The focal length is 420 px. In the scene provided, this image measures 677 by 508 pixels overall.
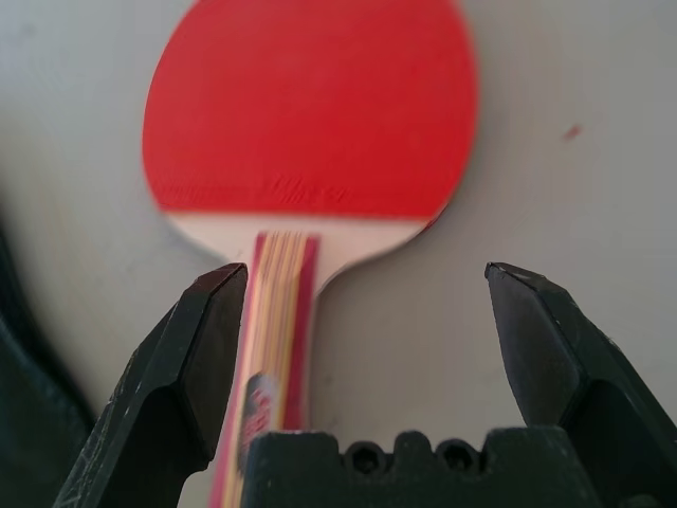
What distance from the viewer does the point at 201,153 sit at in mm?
169

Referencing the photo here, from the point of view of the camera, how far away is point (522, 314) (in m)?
0.10

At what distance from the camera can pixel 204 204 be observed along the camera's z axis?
0.535 ft

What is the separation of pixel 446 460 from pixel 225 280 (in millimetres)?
66

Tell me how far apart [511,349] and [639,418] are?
0.04 m

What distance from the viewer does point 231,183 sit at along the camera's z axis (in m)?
0.16

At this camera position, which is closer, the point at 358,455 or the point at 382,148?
the point at 358,455

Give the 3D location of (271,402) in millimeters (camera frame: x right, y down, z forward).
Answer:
(-19, 47, 130)

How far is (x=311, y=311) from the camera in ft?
0.46

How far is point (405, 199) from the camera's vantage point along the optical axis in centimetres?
14.7

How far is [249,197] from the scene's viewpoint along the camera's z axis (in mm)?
160

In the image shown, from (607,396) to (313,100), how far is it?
13.8cm

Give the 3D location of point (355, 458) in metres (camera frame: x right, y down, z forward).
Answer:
(0.004, 0.031, 0.064)

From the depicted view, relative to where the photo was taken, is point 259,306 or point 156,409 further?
point 259,306

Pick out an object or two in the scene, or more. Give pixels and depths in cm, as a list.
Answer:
- ping-pong paddle (307, 105): 16.5 cm

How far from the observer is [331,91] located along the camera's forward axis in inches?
6.45

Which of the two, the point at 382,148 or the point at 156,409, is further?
the point at 382,148
